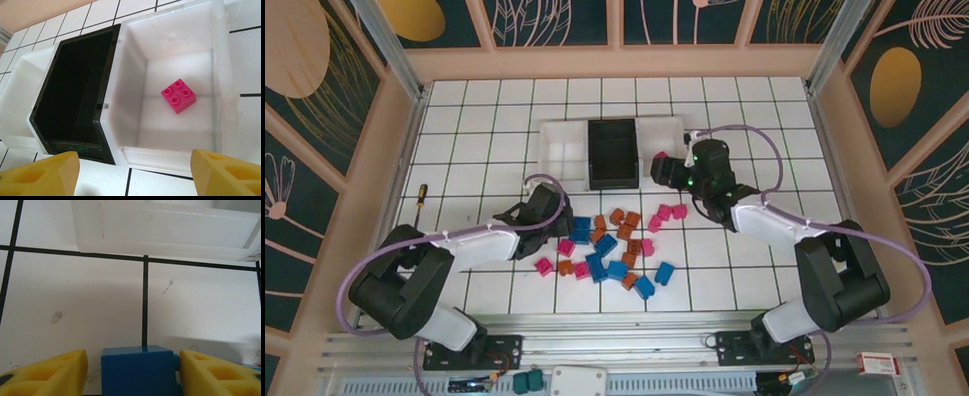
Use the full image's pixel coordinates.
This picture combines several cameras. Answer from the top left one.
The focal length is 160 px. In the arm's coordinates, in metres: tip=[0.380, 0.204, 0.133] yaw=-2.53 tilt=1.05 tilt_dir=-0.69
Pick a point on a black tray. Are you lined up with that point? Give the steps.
Black tray: pixel (69, 81)
Where the gripper would land if lowered vertically: (171, 172)
Offset right in the image ≈ -0.148 m
Offset up in the image ≈ 0.148 m
Image right, in the arm's axes = (cos(yaw), sin(yaw)) = (cos(-2.53), sin(-2.53)) = (-0.819, -0.574)
Image up, in the arm's axes = (-sin(yaw), cos(yaw)) = (0.574, -0.819)
Move = offset right × image right + offset up × image up = -0.148 × (-0.819, -0.574) + 0.148 × (0.574, -0.819) = (0.206, -0.036) m
Goal = tip + move = (0.380, 0.204) + (0.206, -0.036) = (0.586, 0.168) m
Length of the move = √(0.206² + (-0.036)²) = 0.209 m
Lined up (within 0.02 m)? 0.209 ≥ 0.02, so no
